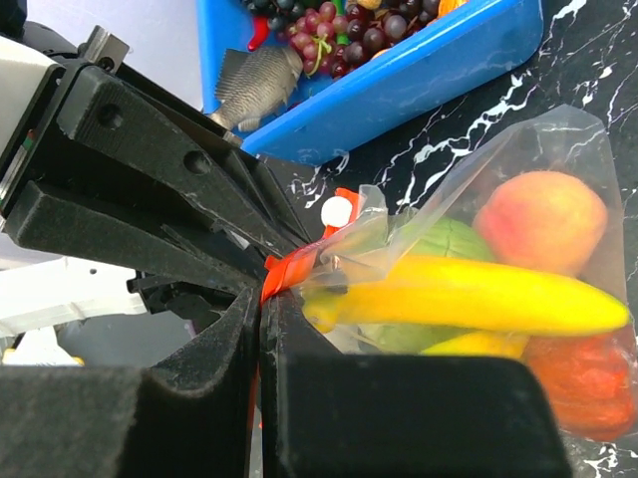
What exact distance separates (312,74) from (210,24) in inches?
4.72

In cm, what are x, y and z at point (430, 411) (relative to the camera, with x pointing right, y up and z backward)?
(0.8, -1.3, -3.2)

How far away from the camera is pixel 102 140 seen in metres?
0.132

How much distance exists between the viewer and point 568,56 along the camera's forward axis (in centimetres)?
35.7

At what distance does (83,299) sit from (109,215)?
0.871 feet

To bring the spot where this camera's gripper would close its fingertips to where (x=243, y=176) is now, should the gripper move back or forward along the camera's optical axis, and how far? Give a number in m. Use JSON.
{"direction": "forward", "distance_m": 0.042}

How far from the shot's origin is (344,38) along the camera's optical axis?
461mm

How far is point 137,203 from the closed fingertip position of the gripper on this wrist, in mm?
65

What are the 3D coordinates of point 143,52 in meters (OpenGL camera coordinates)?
(-0.246, 0.262, -0.587)

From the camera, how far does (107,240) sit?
0.150m

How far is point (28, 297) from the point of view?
1.176 ft

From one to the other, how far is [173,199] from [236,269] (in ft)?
0.132

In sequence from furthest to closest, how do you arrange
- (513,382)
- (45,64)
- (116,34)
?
1. (116,34)
2. (45,64)
3. (513,382)

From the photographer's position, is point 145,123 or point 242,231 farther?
point 242,231

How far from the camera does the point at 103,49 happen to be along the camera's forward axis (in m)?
0.136

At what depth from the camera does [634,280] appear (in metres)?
0.306

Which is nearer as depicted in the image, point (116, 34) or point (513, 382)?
point (513, 382)

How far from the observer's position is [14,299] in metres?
0.356

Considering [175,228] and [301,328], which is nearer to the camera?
[301,328]

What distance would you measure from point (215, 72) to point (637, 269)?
0.387 metres

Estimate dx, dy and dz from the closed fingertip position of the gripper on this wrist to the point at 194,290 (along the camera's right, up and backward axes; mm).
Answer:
(-97, -30, -250)

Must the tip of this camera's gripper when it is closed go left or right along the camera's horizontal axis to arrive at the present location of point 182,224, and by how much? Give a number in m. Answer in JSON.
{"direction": "left", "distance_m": 0.037}

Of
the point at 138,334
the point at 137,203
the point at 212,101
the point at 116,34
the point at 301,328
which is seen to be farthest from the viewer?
the point at 138,334

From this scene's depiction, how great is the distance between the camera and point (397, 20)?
0.381 metres

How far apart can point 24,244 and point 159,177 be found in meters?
0.049

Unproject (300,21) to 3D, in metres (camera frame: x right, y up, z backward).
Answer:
(-0.021, 0.240, -0.477)
